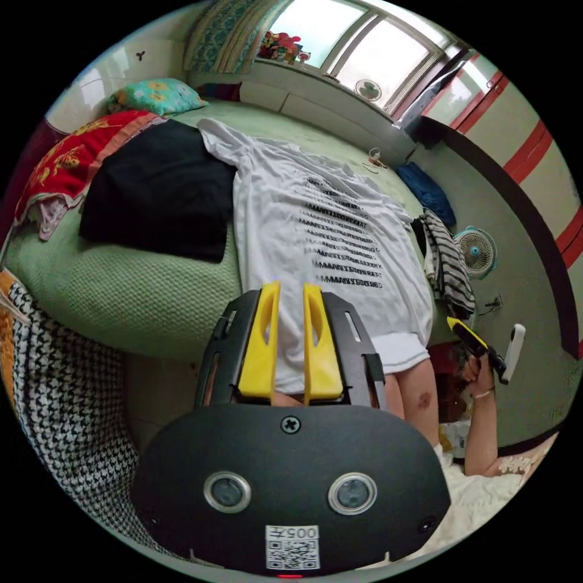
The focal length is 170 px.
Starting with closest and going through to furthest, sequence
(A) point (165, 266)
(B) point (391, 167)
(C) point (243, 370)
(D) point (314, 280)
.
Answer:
(C) point (243, 370) < (A) point (165, 266) < (D) point (314, 280) < (B) point (391, 167)

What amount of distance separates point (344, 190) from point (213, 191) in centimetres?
39.4

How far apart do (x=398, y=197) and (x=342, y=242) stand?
0.71 meters

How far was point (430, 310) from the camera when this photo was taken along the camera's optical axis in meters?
0.37

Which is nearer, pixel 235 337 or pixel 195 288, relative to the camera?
pixel 235 337

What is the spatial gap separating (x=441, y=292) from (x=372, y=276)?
0.857 ft

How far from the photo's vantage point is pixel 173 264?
0.20 m

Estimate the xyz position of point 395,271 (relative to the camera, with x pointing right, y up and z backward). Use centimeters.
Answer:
(24.0, 5.8, -35.9)

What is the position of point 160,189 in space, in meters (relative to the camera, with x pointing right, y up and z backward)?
(-0.208, 0.165, -0.182)

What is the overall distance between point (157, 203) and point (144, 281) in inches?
4.70

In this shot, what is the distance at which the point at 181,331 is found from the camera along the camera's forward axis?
194mm

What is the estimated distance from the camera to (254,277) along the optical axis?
234 mm

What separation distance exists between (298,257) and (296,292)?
0.210 feet

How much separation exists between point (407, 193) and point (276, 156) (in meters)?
1.04

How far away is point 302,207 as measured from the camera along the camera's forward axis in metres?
0.33

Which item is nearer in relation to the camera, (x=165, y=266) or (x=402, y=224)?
(x=165, y=266)

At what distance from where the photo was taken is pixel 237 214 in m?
0.24

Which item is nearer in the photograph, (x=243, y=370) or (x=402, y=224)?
(x=243, y=370)

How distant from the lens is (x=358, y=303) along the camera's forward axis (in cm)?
29.1

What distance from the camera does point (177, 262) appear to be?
20.3 centimetres

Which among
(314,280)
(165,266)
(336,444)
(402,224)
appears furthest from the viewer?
(402,224)

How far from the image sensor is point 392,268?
0.36 metres

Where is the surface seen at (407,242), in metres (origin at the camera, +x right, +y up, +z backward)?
(0.351, 0.167, -0.439)
